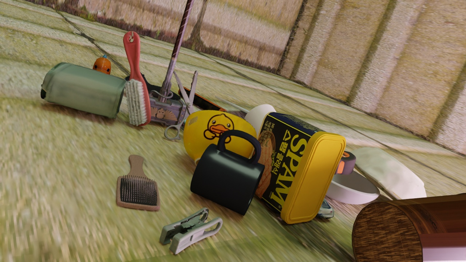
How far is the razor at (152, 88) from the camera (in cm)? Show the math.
Opposite edges: (124, 78), (180, 98)
Real span across the line of sight ≈ 14.1 cm
Span in pixels = √((180 − 124)² + (98 − 78)²) = 59 px
Focal length ≈ 330 px
Distance = focal length × real span ÷ span in pixels = 330 × 14.1 ÷ 59 = 78.9 cm
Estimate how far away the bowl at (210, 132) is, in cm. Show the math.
Opposite edges: (183, 136), (257, 136)
Real span across the line of sight ≈ 11.6 cm
Span in pixels = 257 − 183 = 74 px
Distance = focal length × real span ÷ span in pixels = 330 × 11.6 ÷ 74 = 51.7 cm
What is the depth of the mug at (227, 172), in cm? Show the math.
Opposite edges: (246, 132), (214, 202)
Real span across the line of sight ≈ 10.1 cm
Span in pixels = √((246 − 214)² + (202 − 132)²) = 77 px
Distance = focal length × real span ÷ span in pixels = 330 × 10.1 ÷ 77 = 43.3 cm
